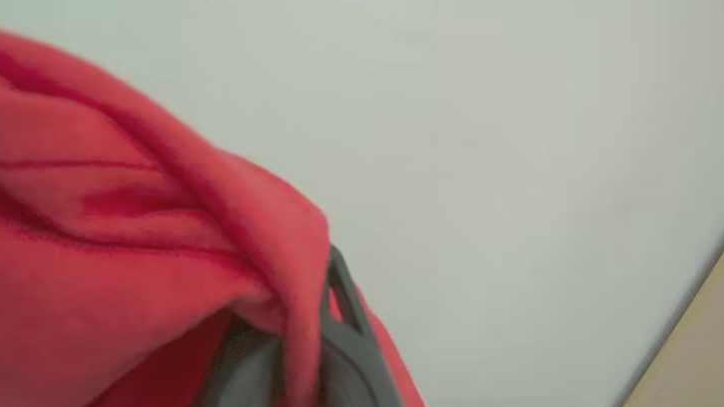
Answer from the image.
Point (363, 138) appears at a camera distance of 62 cm.
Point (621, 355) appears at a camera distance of 92 cm.
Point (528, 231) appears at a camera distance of 79 cm.
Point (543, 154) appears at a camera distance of 75 cm.
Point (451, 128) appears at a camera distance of 67 cm.
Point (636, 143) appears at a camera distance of 80 cm.
